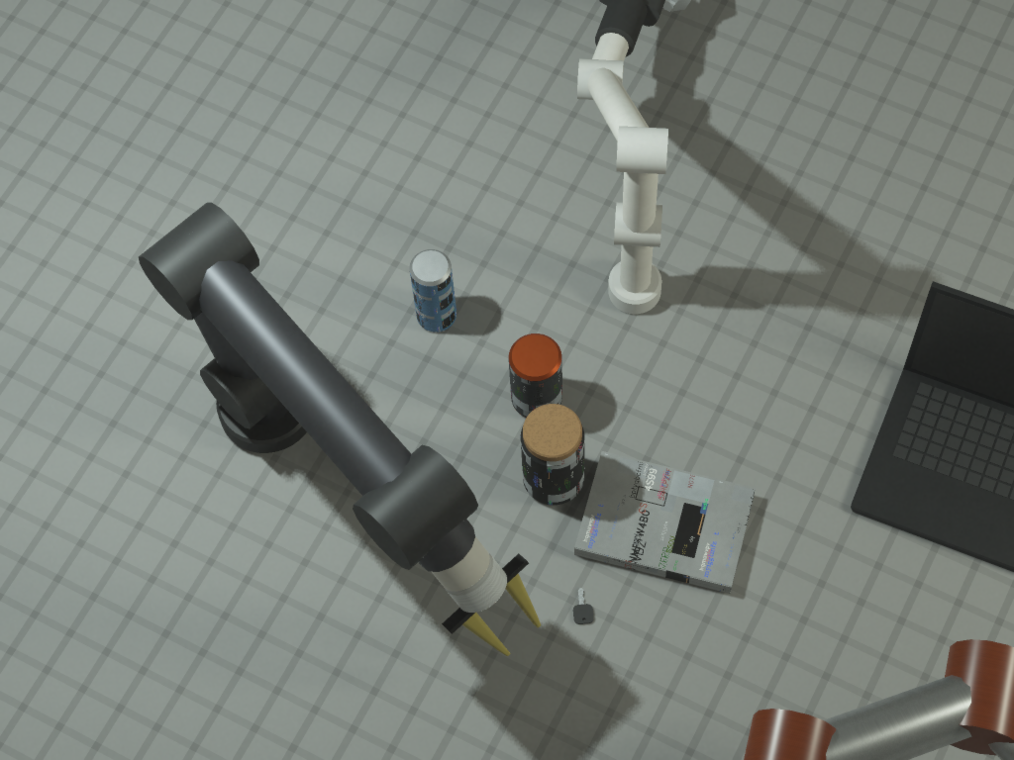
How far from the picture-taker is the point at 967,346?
252.5 cm

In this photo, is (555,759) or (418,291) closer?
(555,759)

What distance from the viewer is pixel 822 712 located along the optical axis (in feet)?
7.997

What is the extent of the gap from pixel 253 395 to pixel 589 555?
18.03 inches

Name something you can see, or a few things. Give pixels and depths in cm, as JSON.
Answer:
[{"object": "key", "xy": [582, 611], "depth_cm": 249.9}, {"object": "book", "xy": [664, 522], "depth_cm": 252.6}]

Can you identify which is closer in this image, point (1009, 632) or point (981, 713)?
point (981, 713)

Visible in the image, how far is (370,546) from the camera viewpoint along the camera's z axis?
254.8 centimetres

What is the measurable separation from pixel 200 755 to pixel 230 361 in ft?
1.548

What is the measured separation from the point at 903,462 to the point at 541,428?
18.60 inches

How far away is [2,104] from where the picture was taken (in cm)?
285.6

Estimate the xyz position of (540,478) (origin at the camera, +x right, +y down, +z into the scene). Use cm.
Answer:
(4.0, 12.0, 249.2)

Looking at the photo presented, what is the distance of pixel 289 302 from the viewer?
2.704m

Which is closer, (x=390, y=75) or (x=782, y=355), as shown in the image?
(x=782, y=355)

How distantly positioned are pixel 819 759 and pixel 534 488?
1.958 feet

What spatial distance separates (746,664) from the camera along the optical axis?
2.467m

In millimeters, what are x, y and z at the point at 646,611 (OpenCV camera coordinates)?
(170, 283, 2500)

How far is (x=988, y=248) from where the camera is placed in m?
2.708

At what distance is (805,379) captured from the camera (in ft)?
8.634
